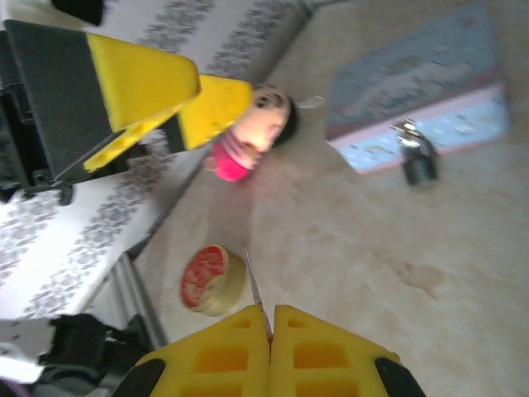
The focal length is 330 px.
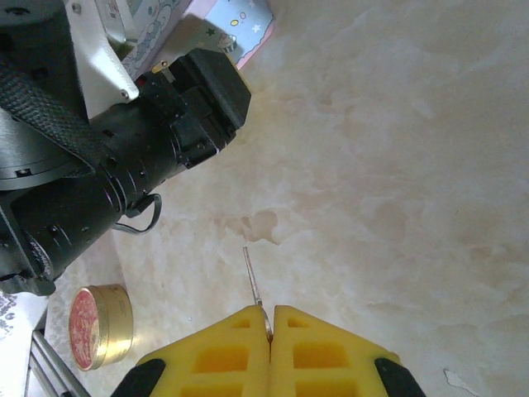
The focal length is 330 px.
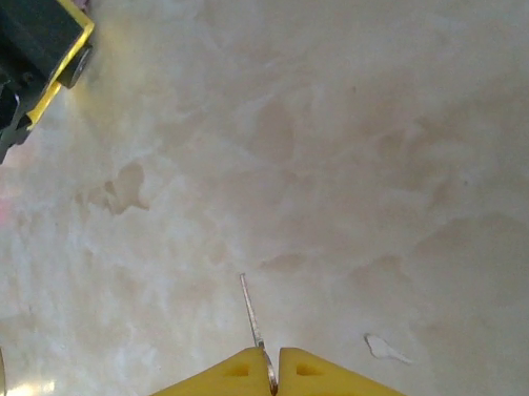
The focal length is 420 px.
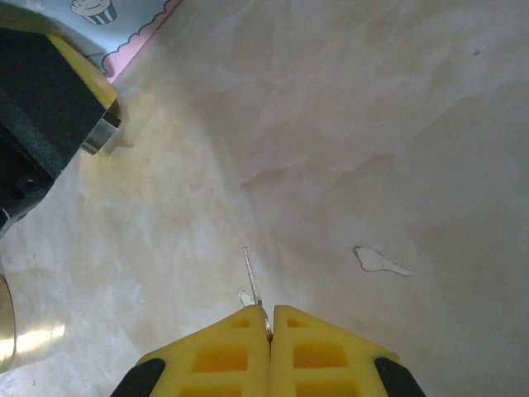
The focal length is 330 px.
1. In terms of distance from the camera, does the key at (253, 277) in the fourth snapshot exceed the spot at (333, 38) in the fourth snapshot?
Yes
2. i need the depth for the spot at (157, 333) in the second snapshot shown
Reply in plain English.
In camera coordinates, the spot at (157, 333) in the second snapshot shown has a depth of 35.4 centimetres.
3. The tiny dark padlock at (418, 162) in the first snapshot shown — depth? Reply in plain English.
The distance between the lens and the tiny dark padlock at (418, 162) in the first snapshot shown is 33.9 centimetres.
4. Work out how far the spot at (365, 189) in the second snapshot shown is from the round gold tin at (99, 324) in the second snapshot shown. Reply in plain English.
The direct distance between the spot at (365, 189) in the second snapshot shown and the round gold tin at (99, 324) in the second snapshot shown works out to 32.8 centimetres.
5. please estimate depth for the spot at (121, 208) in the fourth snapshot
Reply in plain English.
The spot at (121, 208) in the fourth snapshot is at a depth of 18.0 centimetres.
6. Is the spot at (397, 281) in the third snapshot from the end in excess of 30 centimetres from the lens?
No
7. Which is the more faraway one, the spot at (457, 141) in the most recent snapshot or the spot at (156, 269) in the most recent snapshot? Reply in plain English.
Between the spot at (457, 141) in the most recent snapshot and the spot at (156, 269) in the most recent snapshot, the more distant from the lens is the spot at (156, 269) in the most recent snapshot.
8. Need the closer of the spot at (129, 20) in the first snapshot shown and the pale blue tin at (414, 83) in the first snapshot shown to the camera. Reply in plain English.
Of the spot at (129, 20) in the first snapshot shown and the pale blue tin at (414, 83) in the first snapshot shown, the lower depth value goes to the pale blue tin at (414, 83) in the first snapshot shown.
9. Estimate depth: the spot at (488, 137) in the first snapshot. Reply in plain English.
The scene depth at the spot at (488, 137) in the first snapshot is 32.4 centimetres.
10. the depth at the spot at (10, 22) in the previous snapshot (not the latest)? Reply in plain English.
The depth of the spot at (10, 22) in the previous snapshot (not the latest) is 19.3 centimetres.
